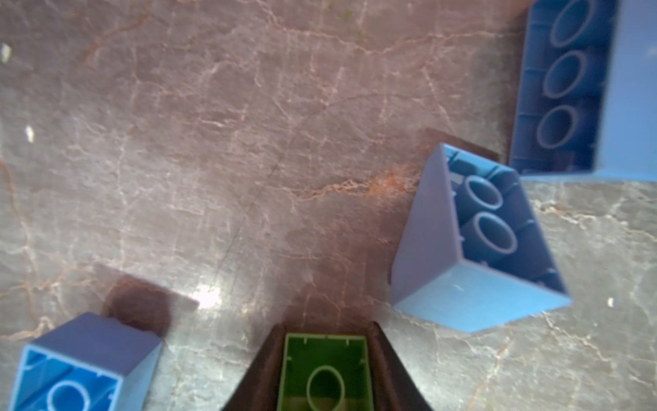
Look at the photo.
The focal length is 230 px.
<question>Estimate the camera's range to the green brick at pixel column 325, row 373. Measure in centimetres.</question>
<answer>7.9 cm</answer>
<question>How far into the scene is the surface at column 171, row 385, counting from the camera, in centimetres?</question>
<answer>9.9 cm</answer>
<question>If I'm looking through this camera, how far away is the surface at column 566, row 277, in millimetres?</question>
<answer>99 mm</answer>
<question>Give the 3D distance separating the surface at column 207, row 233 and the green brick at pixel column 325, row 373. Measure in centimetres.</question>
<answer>6.6 cm</answer>
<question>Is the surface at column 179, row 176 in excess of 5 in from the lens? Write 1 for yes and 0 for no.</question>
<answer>0</answer>
